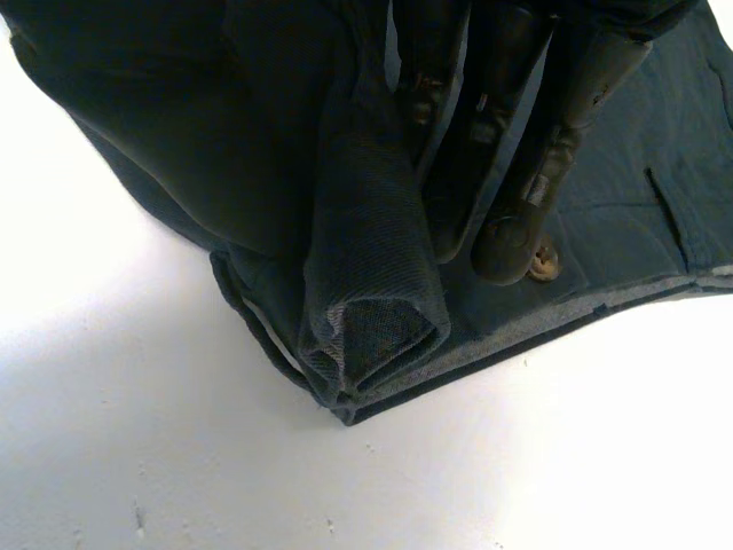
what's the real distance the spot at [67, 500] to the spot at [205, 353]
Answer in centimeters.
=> Around 4.2 centimeters
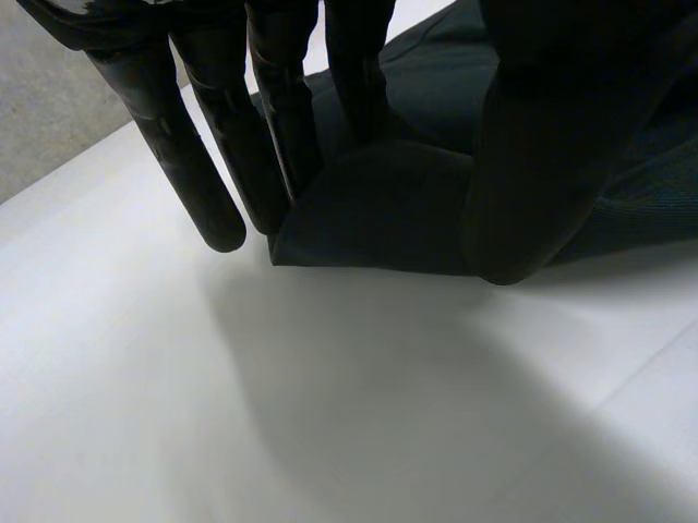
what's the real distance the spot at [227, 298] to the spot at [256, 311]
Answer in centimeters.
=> Around 2.1 centimeters
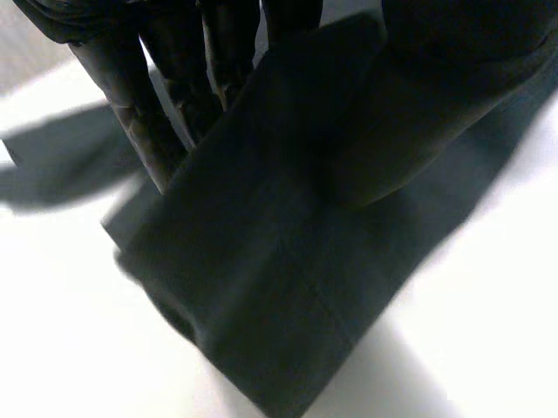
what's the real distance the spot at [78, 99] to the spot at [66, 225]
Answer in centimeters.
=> Around 28.4 centimeters
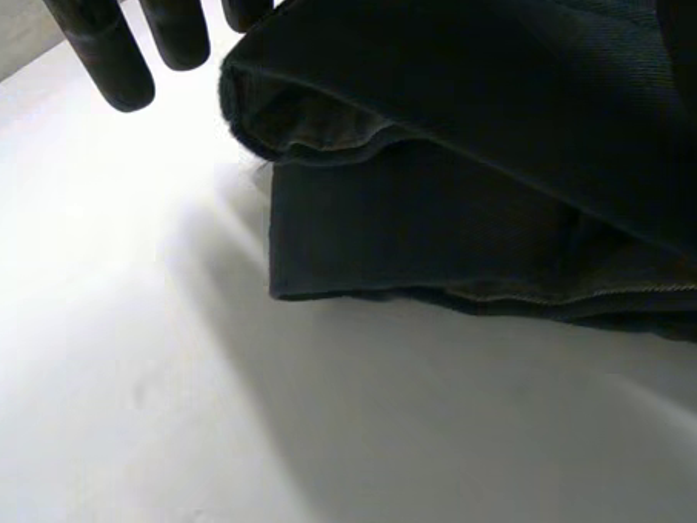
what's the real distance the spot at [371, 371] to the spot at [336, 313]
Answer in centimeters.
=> Around 2.4 centimeters
